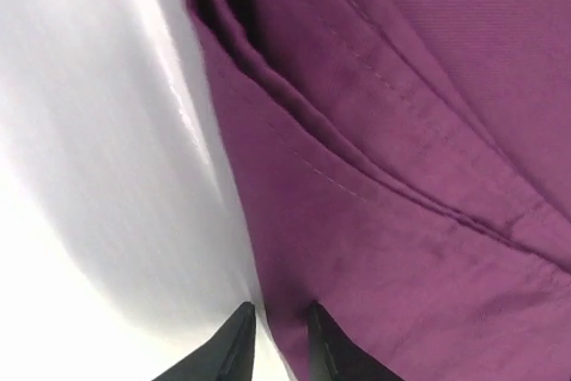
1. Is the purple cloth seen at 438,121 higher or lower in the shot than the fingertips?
Higher.
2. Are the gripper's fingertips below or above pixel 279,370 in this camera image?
Above.
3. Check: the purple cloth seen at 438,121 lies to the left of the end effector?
Nope.
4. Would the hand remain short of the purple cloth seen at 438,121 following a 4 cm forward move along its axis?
Nope.
